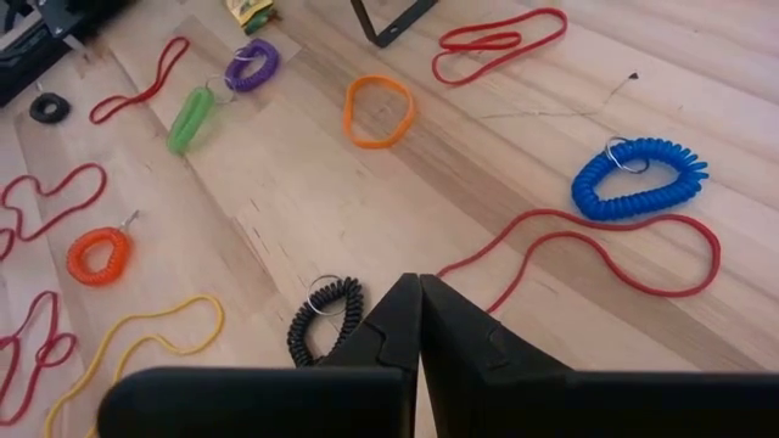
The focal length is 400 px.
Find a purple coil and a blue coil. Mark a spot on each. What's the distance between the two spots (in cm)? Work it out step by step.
Purple coil: at (258, 48), depth ≈ 34.8 cm
Blue coil: at (648, 150), depth ≈ 19.7 cm
Difference in the image plane ≈ 27.3 cm
Depth difference = 34.8 − 19.7 = 15.1 cm
Total distance = √(difference in the image plane² + depth difference²) = √(27.3² + 15.1²) = 31.2 cm
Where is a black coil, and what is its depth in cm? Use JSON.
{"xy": [345, 290], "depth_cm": 22.2}
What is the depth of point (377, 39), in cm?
30.1
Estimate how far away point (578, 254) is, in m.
0.196
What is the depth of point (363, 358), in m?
0.061
